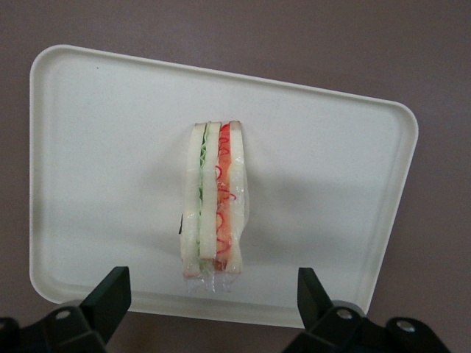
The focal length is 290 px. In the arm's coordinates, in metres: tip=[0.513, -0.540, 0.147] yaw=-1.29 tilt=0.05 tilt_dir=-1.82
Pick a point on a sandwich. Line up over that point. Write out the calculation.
Sandwich: at (215, 199)
Where the gripper would land: (217, 238)
Gap right in the picture ~ -0.001 m
Gap up in the picture ~ 0.025 m
Picture right, in the arm's axes = (cos(yaw), sin(yaw)) = (cos(-1.29), sin(-1.29)) = (0.277, -0.961)
Picture up, in the arm's axes = (-sin(yaw), cos(yaw)) = (0.961, 0.277)
Move = gap right * picture right + gap up * picture up = -0.001 * (0.277, -0.961) + 0.025 * (0.961, 0.277) = (0.024, 0.008) m
Goal = tip + move = (0.513, -0.540) + (0.024, 0.008) = (0.537, -0.532) m
Distance to move = sqrt(0.024**2 + 0.008**2) = 0.025 m
Lined up before the move (within 0.02 m)? 0.025 >= 0.02, so no
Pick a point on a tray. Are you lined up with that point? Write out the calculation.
Tray: at (96, 148)
Where the gripper would land: (217, 238)
Gap right in the picture ~ -0.122 m
Gap up in the picture ~ 0.061 m
Picture right, in the arm's axes = (cos(yaw), sin(yaw)) = (cos(-1.29), sin(-1.29)) = (0.277, -0.961)
Picture up, in the arm's axes = (-sin(yaw), cos(yaw)) = (0.961, 0.277)
Move = gap right * picture right + gap up * picture up = -0.122 * (0.277, -0.961) + 0.061 * (0.961, 0.277) = (0.025, 0.134) m
Goal = tip + move = (0.513, -0.540) + (0.025, 0.134) = (0.538, -0.406) m
Distance to move = sqrt(0.025**2 + 0.134**2) = 0.136 m
Lined up (within 0.02 m)? 0.136 >= 0.02, so no
